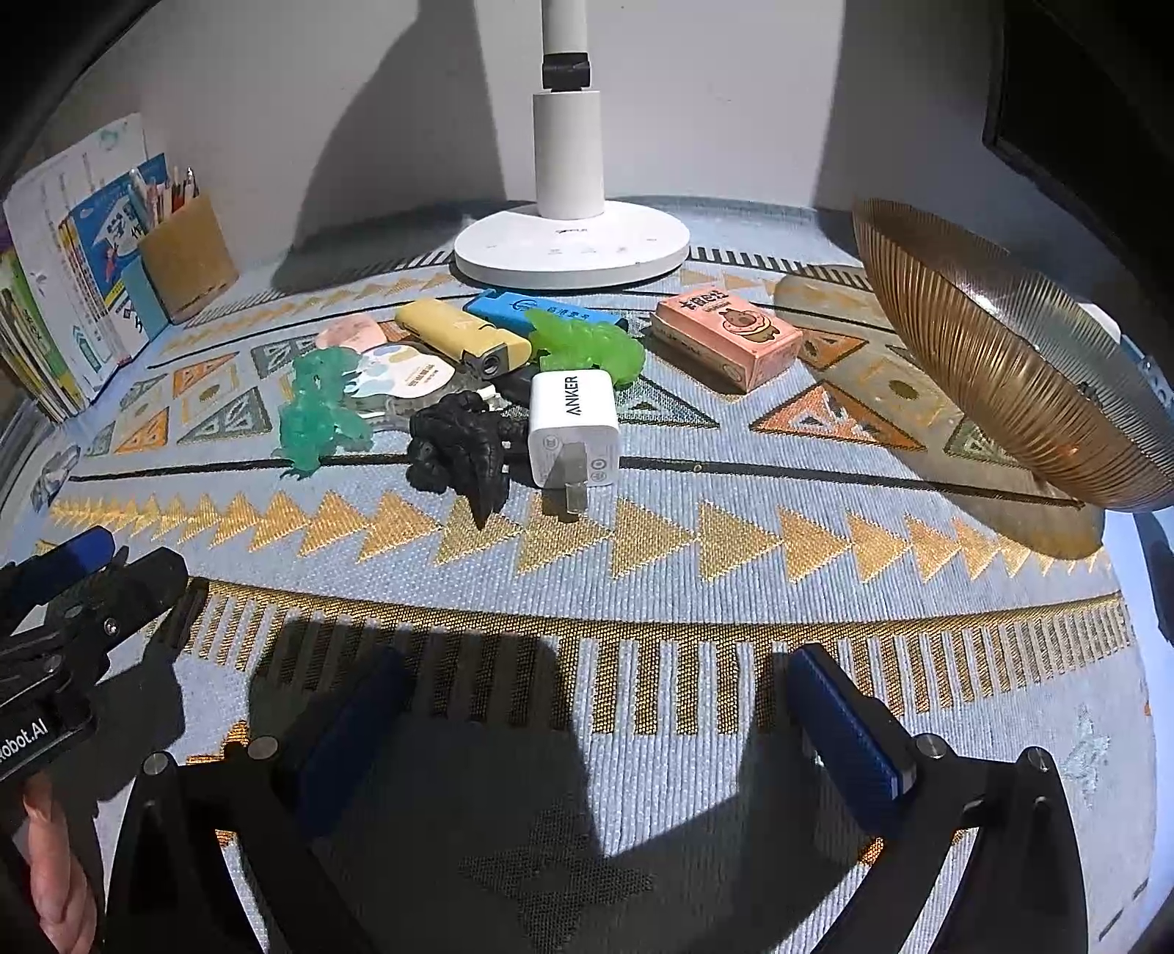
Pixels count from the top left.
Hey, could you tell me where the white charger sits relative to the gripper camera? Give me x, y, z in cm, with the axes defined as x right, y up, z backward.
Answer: (-0.6, 3.4, -13.0)
